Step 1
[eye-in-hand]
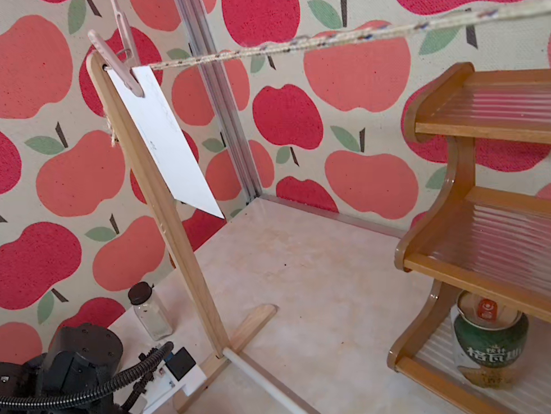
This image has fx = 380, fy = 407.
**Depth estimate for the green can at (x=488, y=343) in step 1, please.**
425 mm

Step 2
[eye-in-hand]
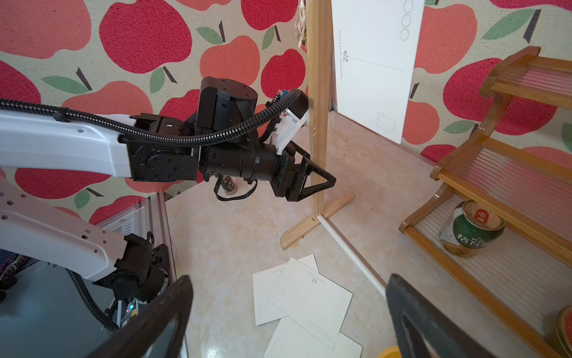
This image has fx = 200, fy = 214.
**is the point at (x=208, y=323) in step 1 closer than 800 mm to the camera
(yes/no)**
yes

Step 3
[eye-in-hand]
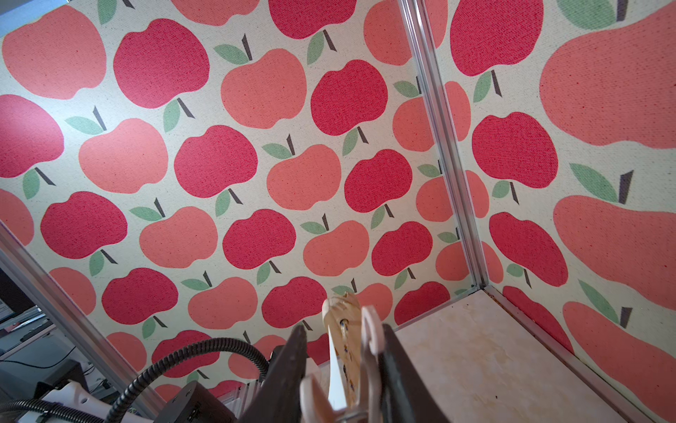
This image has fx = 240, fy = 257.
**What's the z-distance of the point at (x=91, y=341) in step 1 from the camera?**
352 mm

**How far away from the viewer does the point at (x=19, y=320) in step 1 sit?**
658 mm

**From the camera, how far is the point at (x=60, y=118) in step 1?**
656 mm

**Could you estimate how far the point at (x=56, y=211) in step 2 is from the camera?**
297 mm

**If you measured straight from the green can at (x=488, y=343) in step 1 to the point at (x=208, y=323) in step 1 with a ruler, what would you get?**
332 mm

